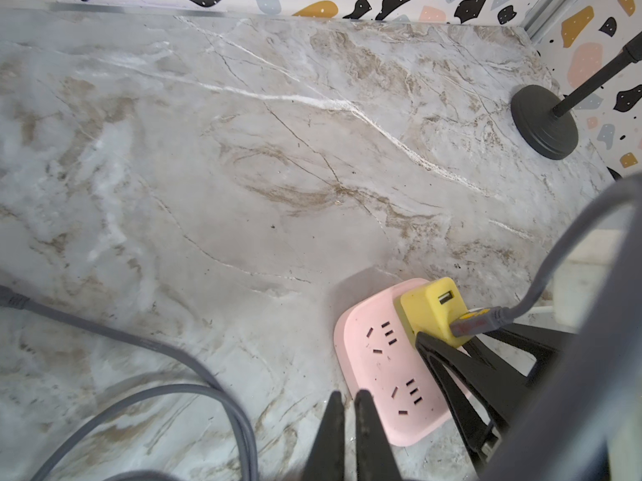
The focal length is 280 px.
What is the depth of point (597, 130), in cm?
49.1
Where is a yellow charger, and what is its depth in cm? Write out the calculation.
Location: (430, 306)
Edge pixels: (405, 331), (465, 305)
Span in pixels = √((465 - 405)² + (331 - 305)²) = 65 px
True span ≈ 4.6 cm
Distance from the camera = focal length · true span / span in pixels = 280 · 4.6 / 65 = 19.8 cm
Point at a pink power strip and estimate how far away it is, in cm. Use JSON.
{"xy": [383, 365], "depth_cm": 20.3}
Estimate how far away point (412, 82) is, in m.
0.357
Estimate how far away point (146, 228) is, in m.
0.206
